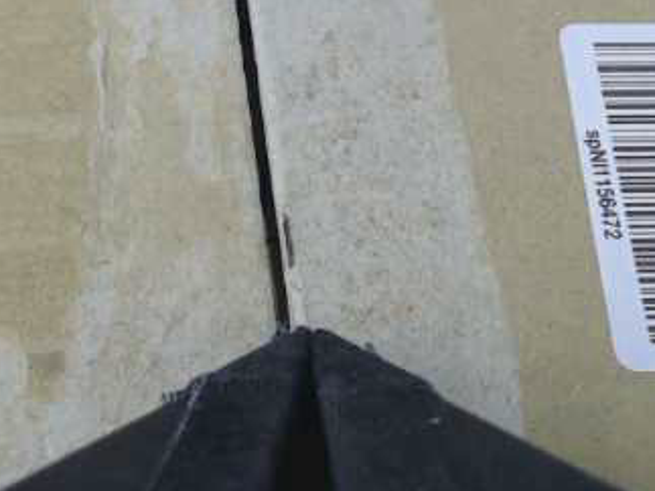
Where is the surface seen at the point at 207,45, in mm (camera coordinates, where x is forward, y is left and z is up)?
(194, 17, 29)

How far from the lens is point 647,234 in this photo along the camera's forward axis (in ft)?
0.59

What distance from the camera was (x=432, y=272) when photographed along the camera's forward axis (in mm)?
174

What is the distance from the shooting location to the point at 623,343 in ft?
0.56

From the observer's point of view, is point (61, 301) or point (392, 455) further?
point (61, 301)

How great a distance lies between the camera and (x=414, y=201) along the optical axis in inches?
7.06

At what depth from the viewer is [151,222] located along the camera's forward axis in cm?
17.9

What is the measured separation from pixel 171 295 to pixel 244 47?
0.04 m

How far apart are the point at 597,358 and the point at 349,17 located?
0.06m

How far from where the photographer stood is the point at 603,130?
7.36 inches

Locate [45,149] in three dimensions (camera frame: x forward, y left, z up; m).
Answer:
(0.184, 0.039, 0.013)

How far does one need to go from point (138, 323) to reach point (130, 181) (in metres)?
0.02

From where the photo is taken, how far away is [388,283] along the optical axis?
17.3 cm

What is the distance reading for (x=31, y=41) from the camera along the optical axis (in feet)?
0.64

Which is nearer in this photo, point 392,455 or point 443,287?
point 392,455

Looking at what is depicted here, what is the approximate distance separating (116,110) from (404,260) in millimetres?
47

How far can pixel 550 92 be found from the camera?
0.622 ft

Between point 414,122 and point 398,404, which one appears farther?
point 414,122

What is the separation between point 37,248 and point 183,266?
20 millimetres

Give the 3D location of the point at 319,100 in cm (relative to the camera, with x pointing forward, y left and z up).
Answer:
(18.7, 0.1, 2.0)

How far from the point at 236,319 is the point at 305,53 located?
1.70 inches
